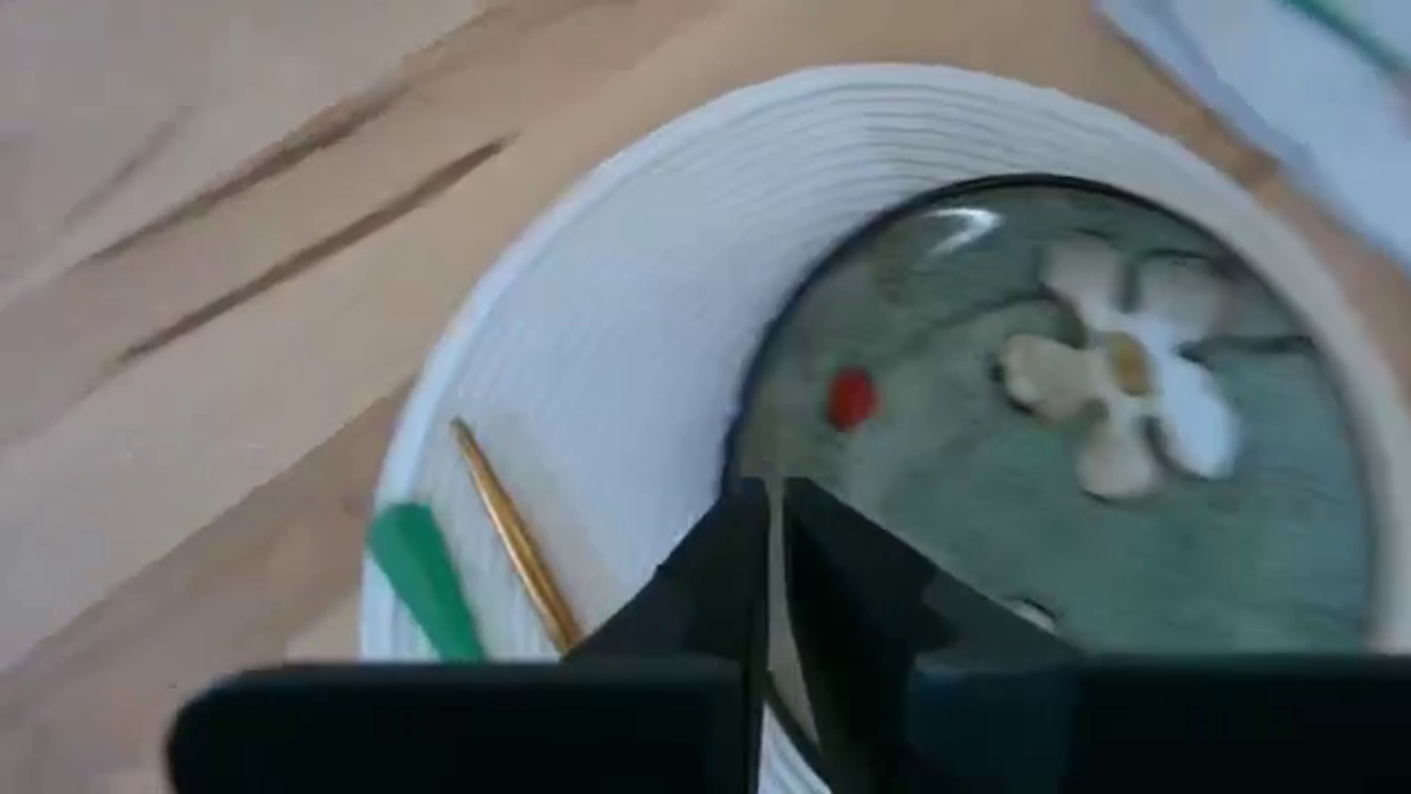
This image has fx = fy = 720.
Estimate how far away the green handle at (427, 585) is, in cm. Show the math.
Physical size ≈ 1.8 cm
Endpoints: (399, 599), (455, 573)
Size in pixels = √((455 − 399)² + (599 − 573)²) = 62 px
Distance = focal length × physical size ÷ size in pixels = 720 × 1.8 ÷ 62 = 20.9 cm
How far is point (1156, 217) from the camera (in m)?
0.232
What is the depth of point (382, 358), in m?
0.224
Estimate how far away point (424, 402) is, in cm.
22.2
